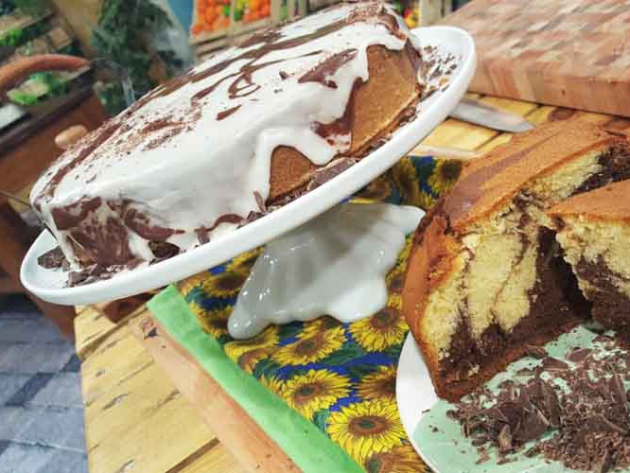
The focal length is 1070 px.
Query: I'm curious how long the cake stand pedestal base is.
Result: I make the cake stand pedestal base about 6.3 inches.
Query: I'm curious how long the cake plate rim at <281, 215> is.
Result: I make the cake plate rim at <281, 215> about 11.1 inches.
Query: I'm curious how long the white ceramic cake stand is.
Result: I make the white ceramic cake stand about 11.8 inches.
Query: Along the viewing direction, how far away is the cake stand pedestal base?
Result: Maybe 29.7 inches.
